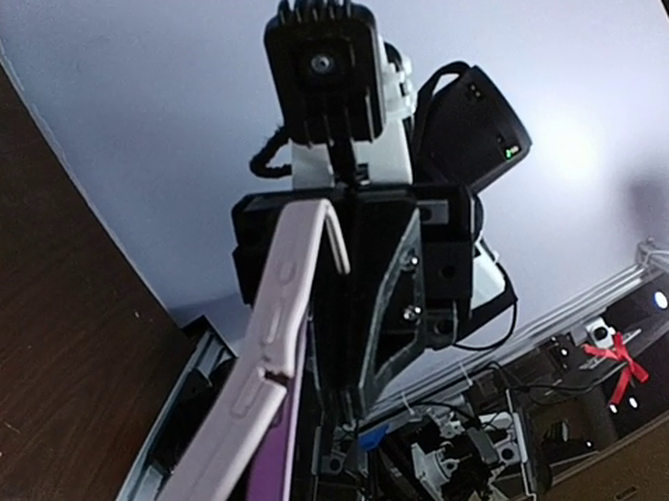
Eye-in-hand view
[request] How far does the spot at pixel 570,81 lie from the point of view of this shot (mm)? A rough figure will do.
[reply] ~627 millimeters
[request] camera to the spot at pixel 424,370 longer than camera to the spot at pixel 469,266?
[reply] Yes
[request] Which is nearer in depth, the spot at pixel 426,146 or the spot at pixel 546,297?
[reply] The spot at pixel 426,146
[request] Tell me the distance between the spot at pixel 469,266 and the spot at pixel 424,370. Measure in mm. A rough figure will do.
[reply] ~630 millimeters
